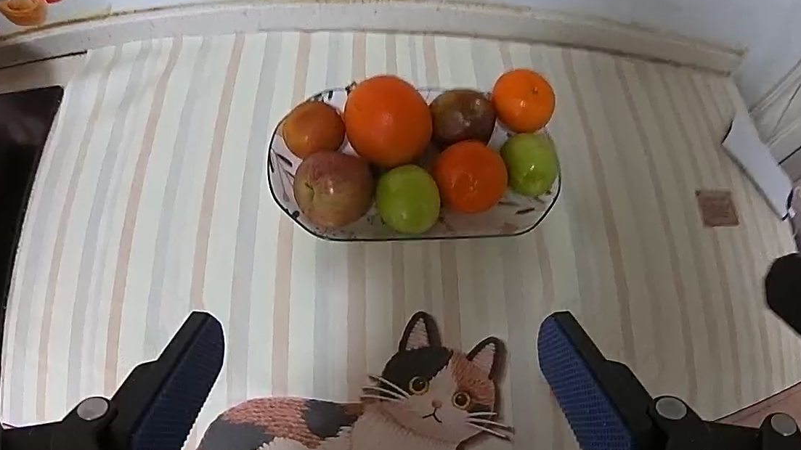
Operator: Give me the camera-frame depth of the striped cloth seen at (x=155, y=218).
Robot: 39 centimeters
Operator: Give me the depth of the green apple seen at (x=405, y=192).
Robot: 36 centimeters
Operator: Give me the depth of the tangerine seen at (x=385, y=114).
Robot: 37 centimeters
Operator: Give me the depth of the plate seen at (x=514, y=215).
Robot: 40 centimeters
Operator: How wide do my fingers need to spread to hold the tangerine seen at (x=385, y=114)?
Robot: 7 centimeters
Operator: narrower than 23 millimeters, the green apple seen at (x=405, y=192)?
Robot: No
